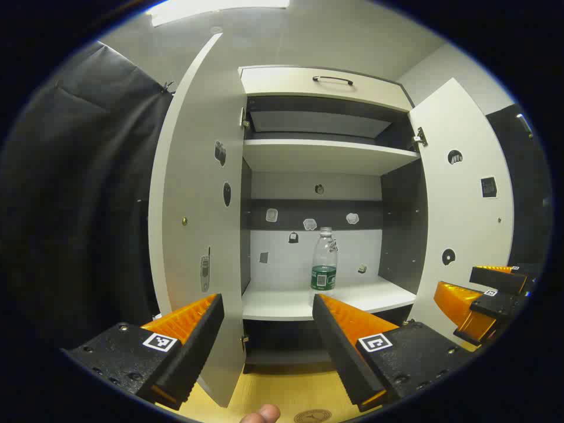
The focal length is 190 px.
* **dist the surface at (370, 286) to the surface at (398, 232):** 0.216 m.
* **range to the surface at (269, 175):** 0.629 m.
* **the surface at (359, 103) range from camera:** 0.394 m.
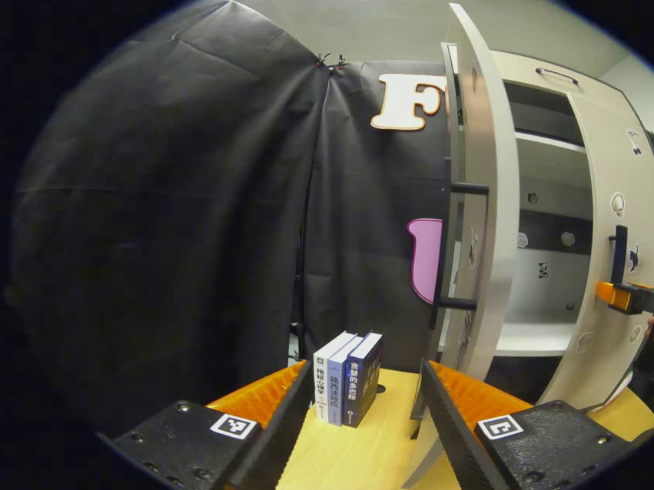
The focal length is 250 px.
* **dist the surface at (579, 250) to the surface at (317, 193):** 0.823 m.
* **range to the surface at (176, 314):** 0.440 m.
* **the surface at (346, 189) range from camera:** 0.761 m.
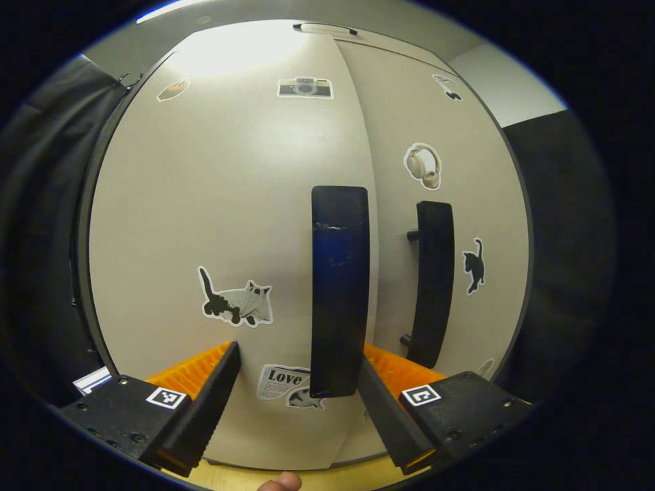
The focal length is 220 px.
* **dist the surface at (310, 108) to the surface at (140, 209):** 0.172 m.
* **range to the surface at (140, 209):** 0.125 m.
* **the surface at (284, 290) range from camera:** 0.139 m.
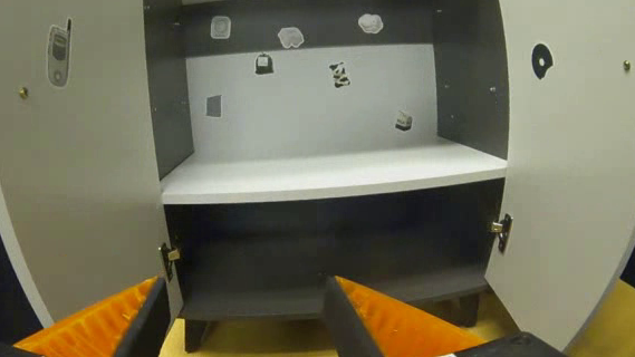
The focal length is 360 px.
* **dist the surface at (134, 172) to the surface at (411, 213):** 0.539 m.
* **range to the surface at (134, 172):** 0.325 m.
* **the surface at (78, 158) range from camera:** 0.221 m.
